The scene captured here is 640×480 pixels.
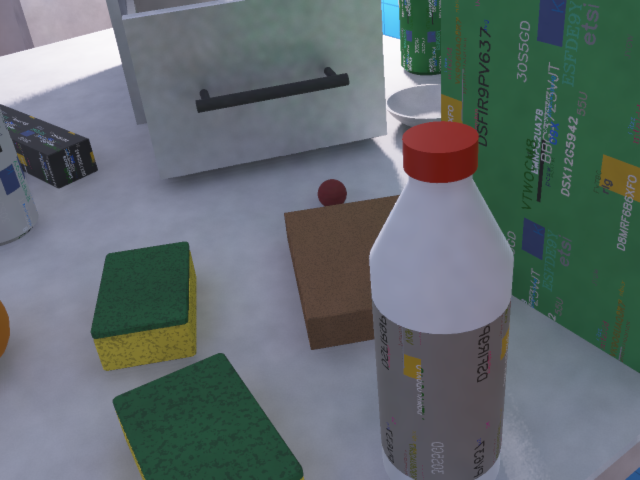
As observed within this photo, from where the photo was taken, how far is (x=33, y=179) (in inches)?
28.43

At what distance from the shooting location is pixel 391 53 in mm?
954

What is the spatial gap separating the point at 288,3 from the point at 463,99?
8.92 inches

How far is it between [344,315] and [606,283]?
158 millimetres

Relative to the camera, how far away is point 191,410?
1.246 feet

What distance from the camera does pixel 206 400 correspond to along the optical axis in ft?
1.263

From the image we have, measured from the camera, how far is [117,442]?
409mm

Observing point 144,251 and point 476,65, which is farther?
point 144,251

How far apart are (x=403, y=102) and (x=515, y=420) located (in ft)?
1.492

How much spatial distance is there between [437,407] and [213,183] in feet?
1.355

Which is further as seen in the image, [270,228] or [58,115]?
[58,115]

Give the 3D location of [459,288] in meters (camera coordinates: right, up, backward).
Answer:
(0.056, -0.020, -0.283)

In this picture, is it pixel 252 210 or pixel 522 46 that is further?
pixel 252 210

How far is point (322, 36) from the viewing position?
63.3 centimetres

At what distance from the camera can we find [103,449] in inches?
15.97

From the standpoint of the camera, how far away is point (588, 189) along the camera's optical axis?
39.7 centimetres

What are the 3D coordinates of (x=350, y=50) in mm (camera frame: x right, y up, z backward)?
(28, 175, -647)
